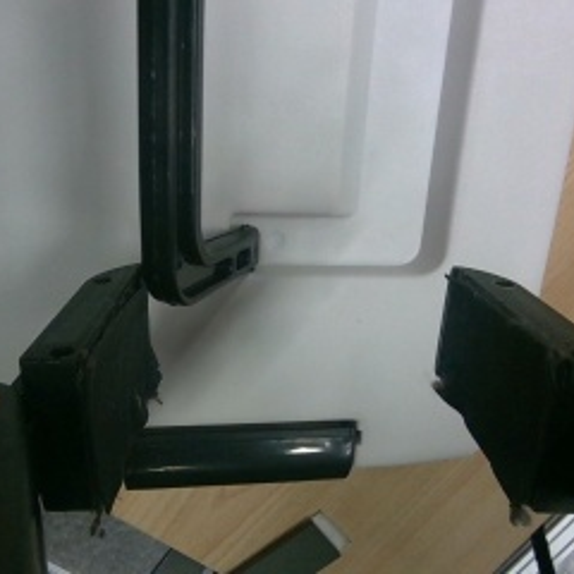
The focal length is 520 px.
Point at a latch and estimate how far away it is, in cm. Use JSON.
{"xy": [237, 455], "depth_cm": 14.9}
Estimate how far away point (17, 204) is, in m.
0.126
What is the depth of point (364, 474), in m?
0.191
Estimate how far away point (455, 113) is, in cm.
13.4
